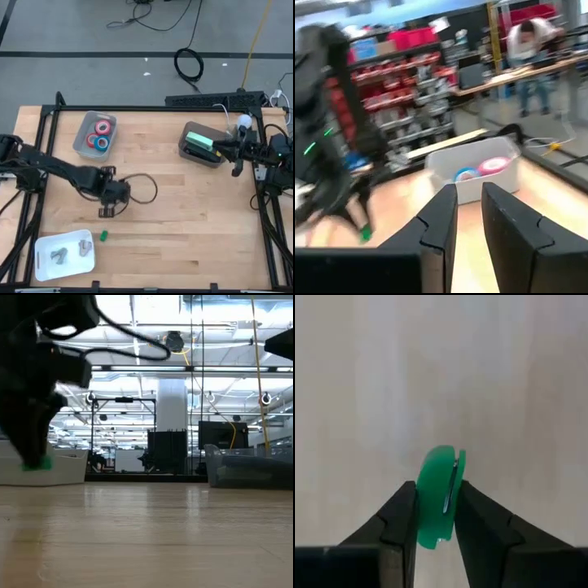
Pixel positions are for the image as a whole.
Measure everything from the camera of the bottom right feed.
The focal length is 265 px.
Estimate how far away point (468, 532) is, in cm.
8.3
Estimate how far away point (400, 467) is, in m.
0.147
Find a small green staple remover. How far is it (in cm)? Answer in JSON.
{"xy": [437, 494], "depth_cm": 9.5}
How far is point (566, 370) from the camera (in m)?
0.126
